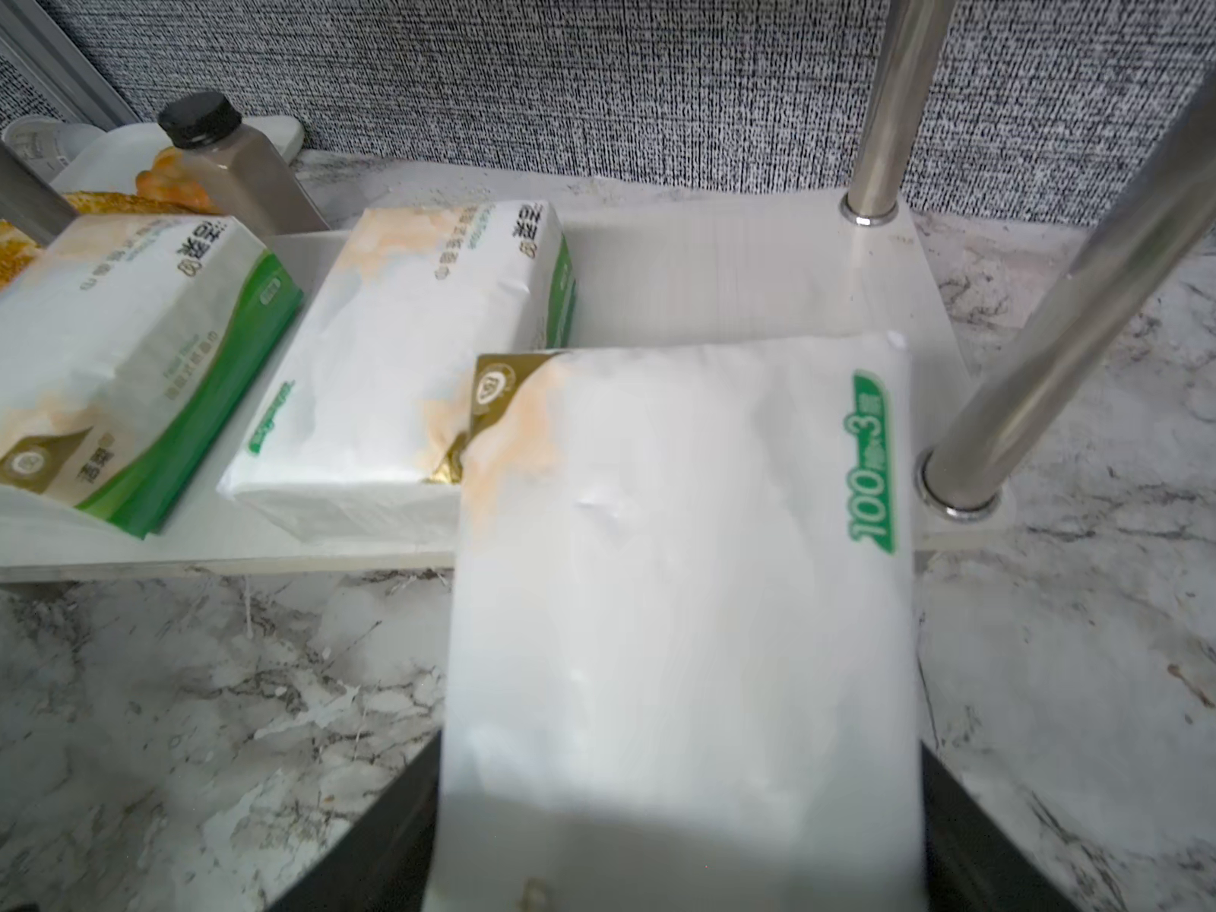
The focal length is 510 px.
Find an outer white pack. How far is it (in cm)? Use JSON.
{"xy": [445, 286], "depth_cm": 19.9}
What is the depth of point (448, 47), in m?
0.42
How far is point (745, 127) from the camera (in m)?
0.39
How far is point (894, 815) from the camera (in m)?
0.06
